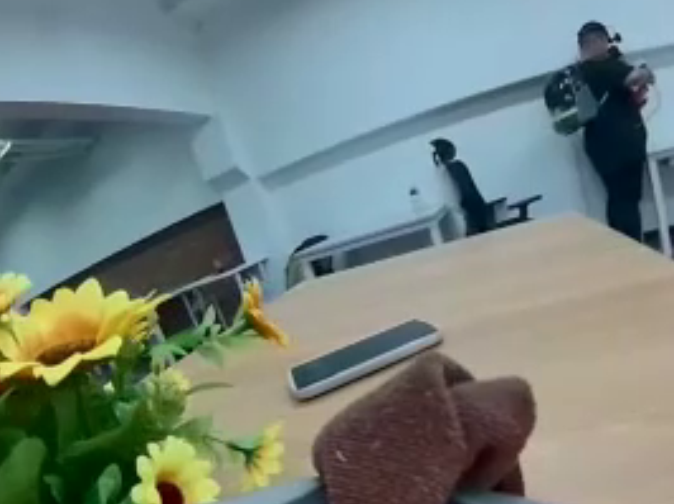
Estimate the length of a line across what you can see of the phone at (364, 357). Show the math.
Real size ≈ 16.9 cm
Opposite edges: (291, 387), (434, 329)
Size in the image = sqrt((434 - 291)^2 + (387 - 329)^2) = 154 px
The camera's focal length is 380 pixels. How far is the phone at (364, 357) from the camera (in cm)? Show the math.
Depth = focal length * real size / size in the image = 380 * 16.9 / 154 = 41.7 cm
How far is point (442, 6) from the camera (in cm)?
248.5
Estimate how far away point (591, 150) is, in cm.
229.5
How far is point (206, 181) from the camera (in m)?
3.255
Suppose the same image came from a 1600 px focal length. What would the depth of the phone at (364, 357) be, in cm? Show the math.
Depth = focal length * real size / size in the image = 1600 * 16.9 / 154 = 175.6 cm
